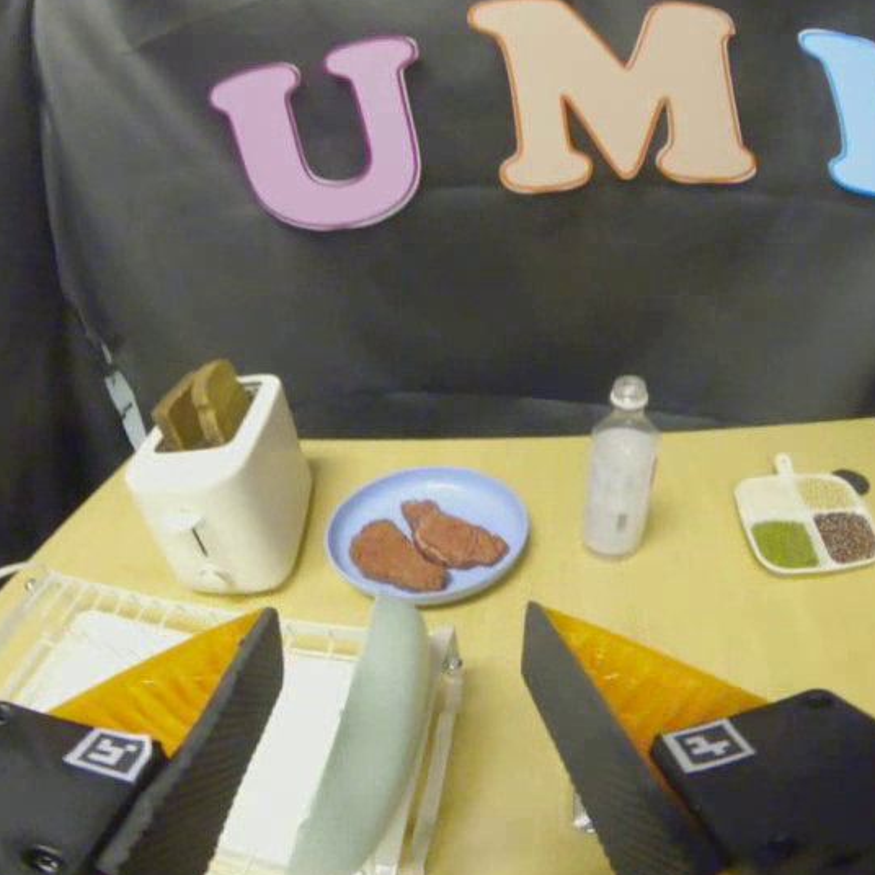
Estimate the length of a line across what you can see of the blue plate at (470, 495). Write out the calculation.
Real size ≈ 20.6 cm
Opposite edges: (325, 536), (528, 536)
Size in pixels = 528 − 325 = 203 px
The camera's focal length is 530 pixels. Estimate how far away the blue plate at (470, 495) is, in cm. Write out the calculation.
Distance from the camera = focal length × real size ÷ size in pixels = 530 × 20.6 ÷ 203 = 53.8 cm
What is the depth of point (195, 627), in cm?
43.8
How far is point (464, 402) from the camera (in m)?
0.851
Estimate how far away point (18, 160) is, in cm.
60.1
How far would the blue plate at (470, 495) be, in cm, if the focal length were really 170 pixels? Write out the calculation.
Distance from the camera = focal length × real size ÷ size in pixels = 170 × 20.6 ÷ 203 = 17.3 cm
